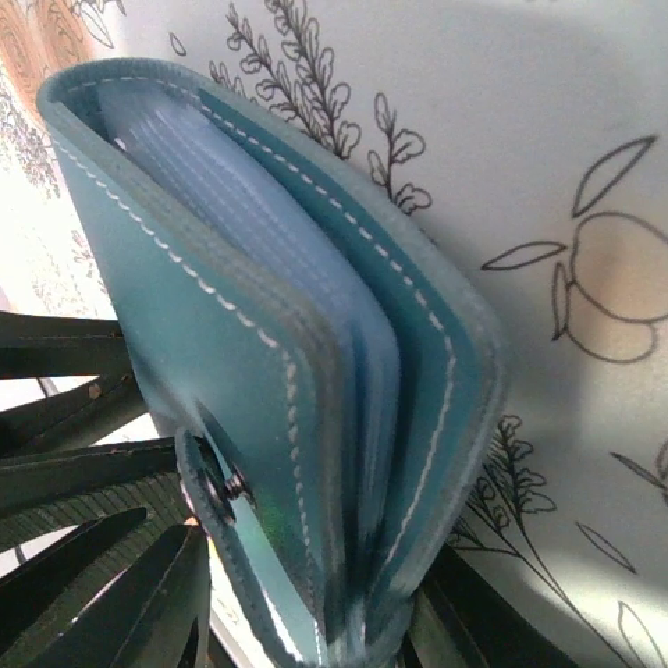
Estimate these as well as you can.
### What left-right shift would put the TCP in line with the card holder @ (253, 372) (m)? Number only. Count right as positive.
-0.006

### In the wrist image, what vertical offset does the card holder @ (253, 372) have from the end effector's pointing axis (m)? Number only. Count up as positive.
0.041

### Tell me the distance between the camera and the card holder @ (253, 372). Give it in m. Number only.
0.063

